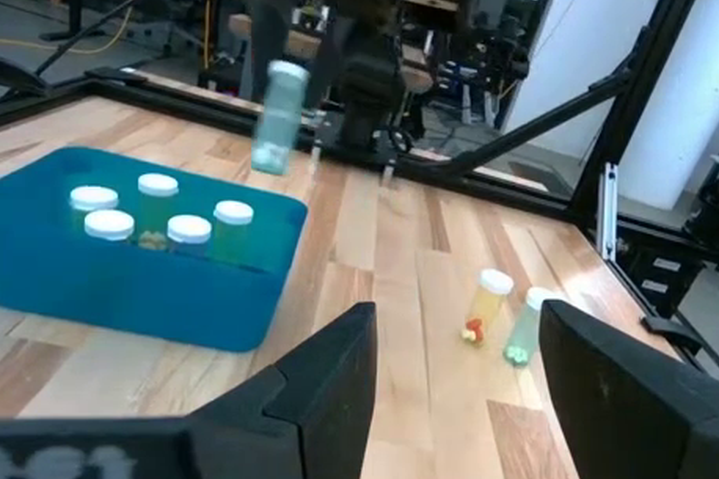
Which way is the white cap at (109, 223) from the gripper, left or right?
Left

What vertical jog, in the gripper's own frame, puts the fingertips in line with the bottle at (286, 74)? In mm, please.
42 mm up

What's the forward offset of the white cap at (109, 223) from the fingertips along the tool axis? In mm, please.
199 mm

What depth would a depth sensor at the camera report for the bottle at (286, 74)? In mm, please.
301 mm

Left or right: which way must the jaws travel to line up with the bottle at (286, 74)?
Left

